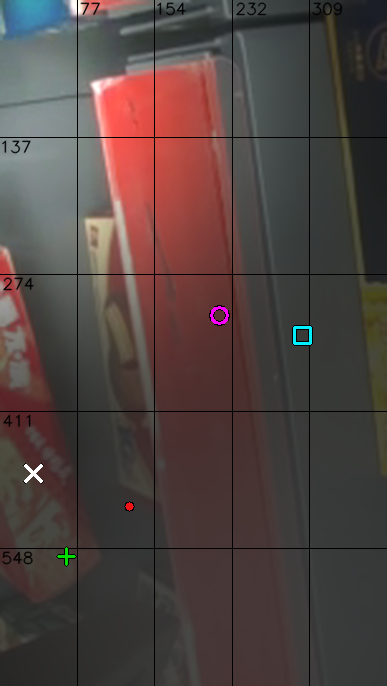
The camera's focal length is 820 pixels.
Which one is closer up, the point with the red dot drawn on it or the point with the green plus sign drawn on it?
the point with the green plus sign drawn on it
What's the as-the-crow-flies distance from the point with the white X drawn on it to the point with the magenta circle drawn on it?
30.7 cm
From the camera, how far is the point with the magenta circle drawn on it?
23.0 cm
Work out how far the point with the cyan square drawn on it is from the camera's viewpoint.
23.7 cm
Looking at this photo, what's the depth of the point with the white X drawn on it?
50.5 cm
